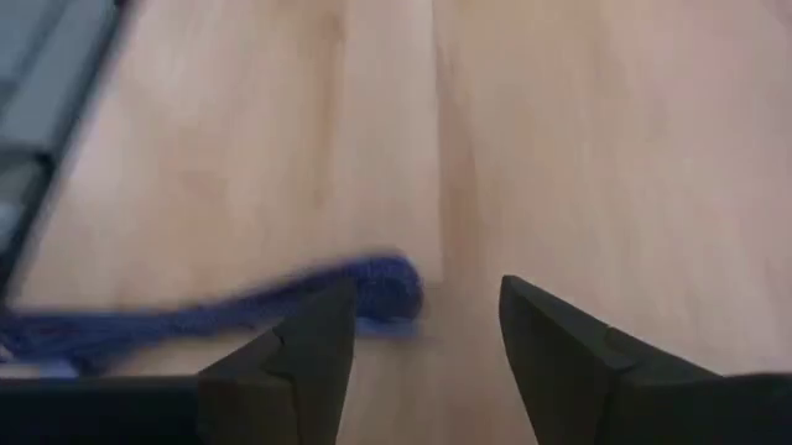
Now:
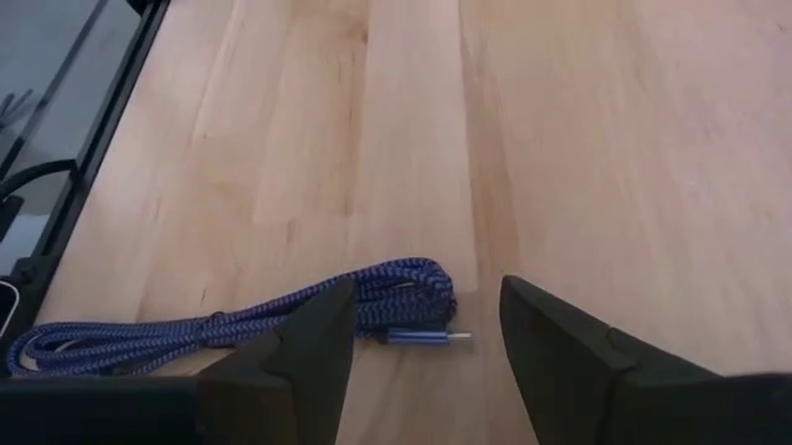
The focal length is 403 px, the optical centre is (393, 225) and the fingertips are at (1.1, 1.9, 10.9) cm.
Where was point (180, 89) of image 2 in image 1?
[155, 80]
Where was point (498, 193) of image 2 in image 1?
[464, 191]
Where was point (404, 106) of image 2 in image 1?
[377, 108]
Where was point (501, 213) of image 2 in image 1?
[467, 210]
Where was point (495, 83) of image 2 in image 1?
[466, 88]
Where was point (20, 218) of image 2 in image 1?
out of view
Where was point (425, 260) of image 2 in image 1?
[402, 256]
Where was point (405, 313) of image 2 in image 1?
[380, 306]
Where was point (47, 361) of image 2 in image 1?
[25, 352]
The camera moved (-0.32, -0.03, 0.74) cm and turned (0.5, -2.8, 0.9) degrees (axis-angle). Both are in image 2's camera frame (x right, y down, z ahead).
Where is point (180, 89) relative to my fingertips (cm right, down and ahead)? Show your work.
Match in image 1: (155, 80)
Lens distortion: small
Corrected for the turn = (155, 80) rotated by (-0.5, 2.8, -0.9) degrees = (179, 91)
Parallax in y = 91 - 89 = 2 px, too small to triangulate
Estimated depth ≈ 22.7 cm
Right of the camera = (x - centre x) · depth / focal length = (180 - 393) · 22.7 / 403 = -12.0 cm
Down from the camera = (y - centre y) · depth / focal length = (89 - 225) · 22.7 / 403 = -7.7 cm
Offset = (right, down, depth) - fingertips = (-12.0, -7.7, 22.7) - (1.1, 1.9, 10.9) = (-13.1, -9.6, 11.8) cm
Would closing now pinch that exact spot? no
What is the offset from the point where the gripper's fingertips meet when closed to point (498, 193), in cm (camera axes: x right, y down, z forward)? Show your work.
Match in image 1: (464, 191)
Lens distortion: small
Corrected for the turn = (464, 191) rotated by (-0.5, 2.8, -0.9) degrees = (484, 193)
Parallax in x = 484 - 498 = -14 px
Pixels from centre = 484 - 393 = 91 px
Depth = (focal length · move right - pixels from centre · move ahead) / parallax = (403 · (-0.32) - 91 · 0.74) / (-14) = (-128.96 - 67.34) / (-14) = -196.3 / (-14) = 14.0 cm
Right of the camera = (x - centre x) · depth / focal length = (498 - 393) · 14.0 / 403 = 3.6 cm
Down from the camera = (y - centre y) · depth / focal length = (193 - 225) · 14.0 / 403 = -1.1 cm
Offset = (right, down, depth) - fingertips = (3.6, -1.1, 14.0) - (1.1, 1.9, 10.9) = (2.5, -3.0, 3.1) cm
Would closing now pinch that exact spot? no
